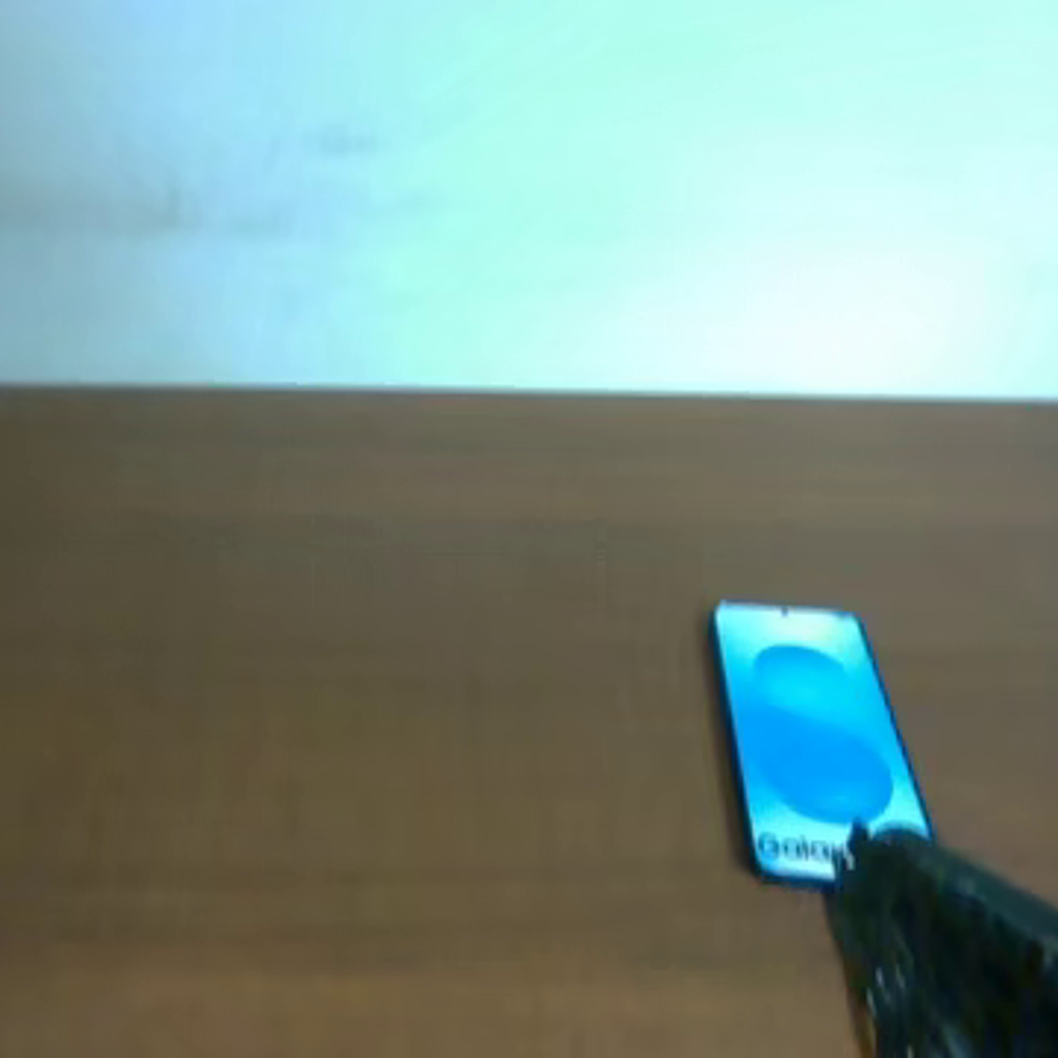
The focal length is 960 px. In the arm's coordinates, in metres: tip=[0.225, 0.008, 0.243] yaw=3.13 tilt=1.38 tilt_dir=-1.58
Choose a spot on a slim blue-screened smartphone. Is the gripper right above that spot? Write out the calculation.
Slim blue-screened smartphone: at (821, 762)
Where the gripper would land: below the image
Gap right in the image ≈ 0.174 m
Gap up in the image ≈ 0.215 m
Image right, in the arm's axes = (cos(yaw), sin(yaw)) = (cos(3.13), sin(3.13)) = (-1.000, 0.012)
Image up, in the arm's axes = (-sin(yaw), cos(yaw)) = (-0.012, -1.000)
Move = gap right * image right + gap up * image up = 0.174 * (-1.000, 0.012) + 0.215 * (-0.012, -1.000) = (-0.177, -0.213) m
Goal = tip + move = (0.225, 0.008) + (-0.177, -0.213) = (0.048, -0.205) m
Distance to move = sqrt((-0.177)^2 + (-0.213)^2) = 0.277 m
Lined up (within 0.02 m)? 0.277 >= 0.02, so no
